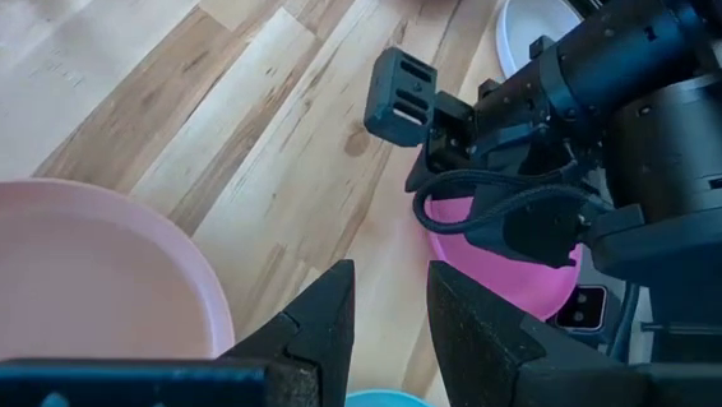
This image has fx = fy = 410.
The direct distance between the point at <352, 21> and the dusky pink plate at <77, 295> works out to 0.30 m.
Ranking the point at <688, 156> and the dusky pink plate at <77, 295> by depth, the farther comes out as the dusky pink plate at <77, 295>.
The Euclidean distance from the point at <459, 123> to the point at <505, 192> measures 0.06 m.
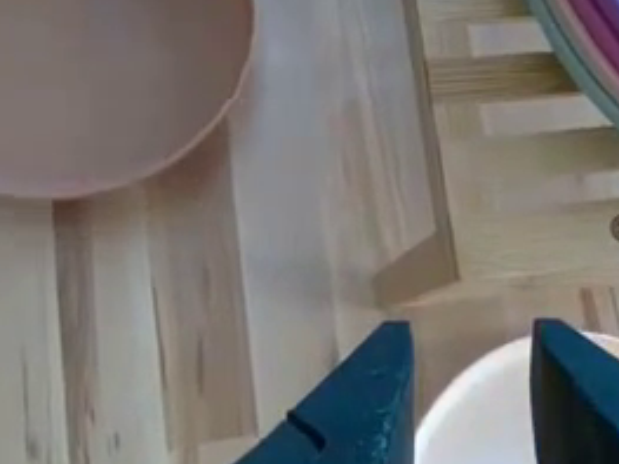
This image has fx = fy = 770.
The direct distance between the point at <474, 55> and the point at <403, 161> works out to 0.17 m.
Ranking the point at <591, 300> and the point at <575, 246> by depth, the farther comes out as the point at <591, 300>.
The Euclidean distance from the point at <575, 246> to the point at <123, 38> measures 0.27 m.
